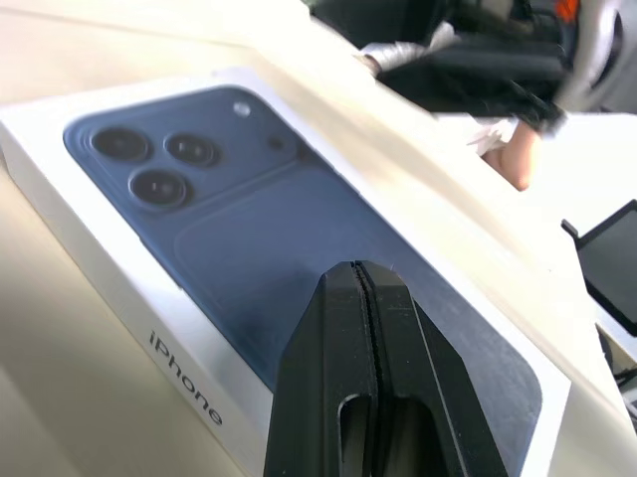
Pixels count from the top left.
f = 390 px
- How far does the spot at (255,278) lie from the point of view of this shot? Round it. Say it as you would aloud.
- Eleven centimetres
- Say the depth of the spot at (208,453). Round it. Say it as you would aloud.
- Ten centimetres
- Tell me the distance from the viewpoint to the spot at (211,397). Round it. Say it as you would aloud.
- Ten centimetres
- Depth of the spot at (216,218) from the viewer? Round it. Say it as you would aloud.
- Twelve centimetres
- How much is the distance from the spot at (216,218) to the spot at (211,397)? Round it. Say it as you would aloud.
- Five centimetres
- For the spot at (230,149) and the spot at (567,92), which is farther from the camera?
- The spot at (567,92)
